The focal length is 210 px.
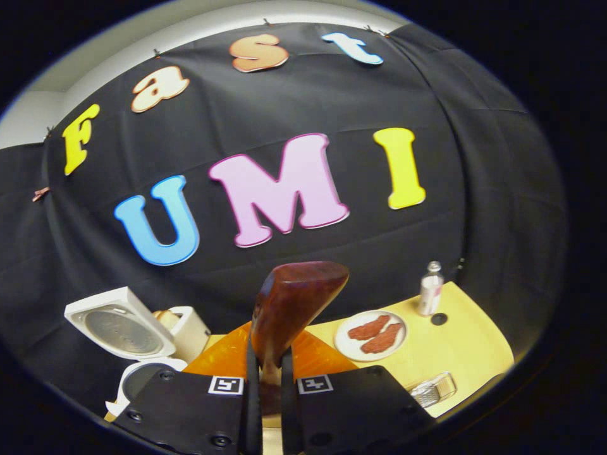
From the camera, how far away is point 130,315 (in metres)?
0.245

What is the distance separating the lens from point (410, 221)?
698 millimetres

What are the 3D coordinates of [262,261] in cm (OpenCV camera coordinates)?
(-13.0, 12.4, 63.5)

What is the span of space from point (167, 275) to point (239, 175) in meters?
0.475

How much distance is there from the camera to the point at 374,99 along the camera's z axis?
0.589m

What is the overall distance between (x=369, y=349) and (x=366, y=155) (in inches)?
26.12

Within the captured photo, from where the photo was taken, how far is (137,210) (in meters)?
0.510

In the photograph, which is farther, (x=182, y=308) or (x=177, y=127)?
(x=182, y=308)

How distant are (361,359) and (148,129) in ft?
3.367

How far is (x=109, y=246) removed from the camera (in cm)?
50.6

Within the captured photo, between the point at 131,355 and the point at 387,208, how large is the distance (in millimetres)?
939

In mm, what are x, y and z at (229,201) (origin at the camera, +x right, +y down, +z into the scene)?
(-222, -92, 578)

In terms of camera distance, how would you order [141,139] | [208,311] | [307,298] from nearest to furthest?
[307,298] < [141,139] < [208,311]

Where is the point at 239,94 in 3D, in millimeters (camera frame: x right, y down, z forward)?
(-181, -506, 508)

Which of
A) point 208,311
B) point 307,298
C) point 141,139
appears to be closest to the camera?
point 307,298

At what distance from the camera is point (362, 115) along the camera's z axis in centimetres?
59.5

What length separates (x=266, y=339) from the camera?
7.5 centimetres

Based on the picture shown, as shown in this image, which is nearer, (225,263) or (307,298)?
(307,298)

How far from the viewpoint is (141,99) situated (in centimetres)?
41.2

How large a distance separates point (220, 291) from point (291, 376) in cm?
65.5

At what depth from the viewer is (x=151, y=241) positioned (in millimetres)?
542

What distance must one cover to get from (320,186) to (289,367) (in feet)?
1.932
